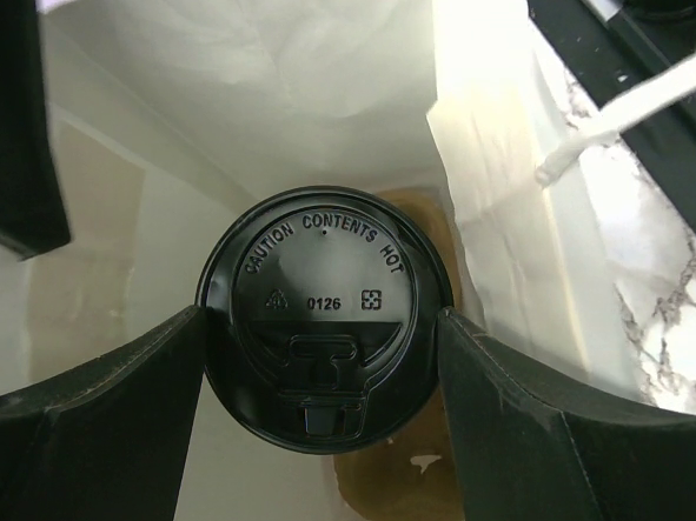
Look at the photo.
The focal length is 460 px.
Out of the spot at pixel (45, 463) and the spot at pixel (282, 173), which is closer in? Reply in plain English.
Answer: The spot at pixel (45, 463) is in front.
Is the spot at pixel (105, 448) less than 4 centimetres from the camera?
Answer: nope
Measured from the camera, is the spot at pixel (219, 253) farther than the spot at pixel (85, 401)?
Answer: yep
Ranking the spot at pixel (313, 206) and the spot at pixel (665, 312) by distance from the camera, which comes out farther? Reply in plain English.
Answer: That would be the spot at pixel (665, 312).
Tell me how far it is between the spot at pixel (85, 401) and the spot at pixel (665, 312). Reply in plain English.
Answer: Around 32.9 centimetres.
